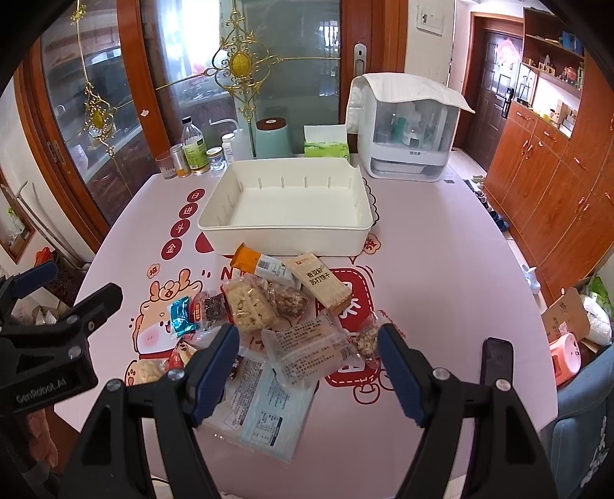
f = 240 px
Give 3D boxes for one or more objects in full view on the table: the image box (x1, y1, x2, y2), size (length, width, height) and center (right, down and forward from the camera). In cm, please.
- clear plastic snack package: [262, 311, 361, 389]; [11.5, 8.9, 5.3]; [0.5, 14.1, 30.3] cm
- beige cracker package: [284, 253, 352, 315]; [12.4, 5.1, 3.1]; [2.1, 5.6, 39.0] cm

